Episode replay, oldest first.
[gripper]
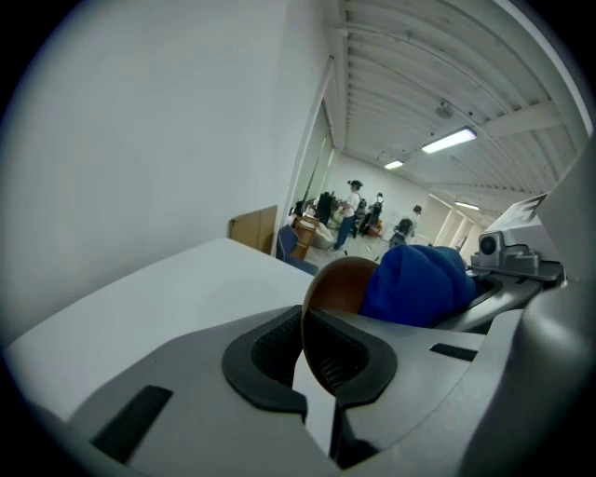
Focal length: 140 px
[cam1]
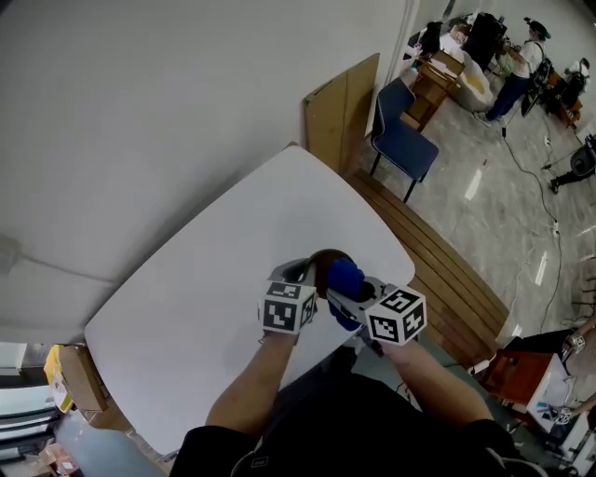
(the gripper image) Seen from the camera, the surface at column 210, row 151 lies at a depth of 436 millimeters.
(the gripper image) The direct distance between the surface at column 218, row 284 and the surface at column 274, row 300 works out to 139 millimeters.
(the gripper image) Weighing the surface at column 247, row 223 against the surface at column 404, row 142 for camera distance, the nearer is the surface at column 247, row 223.
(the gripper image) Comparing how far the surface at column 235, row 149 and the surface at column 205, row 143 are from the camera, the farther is the surface at column 235, row 149.
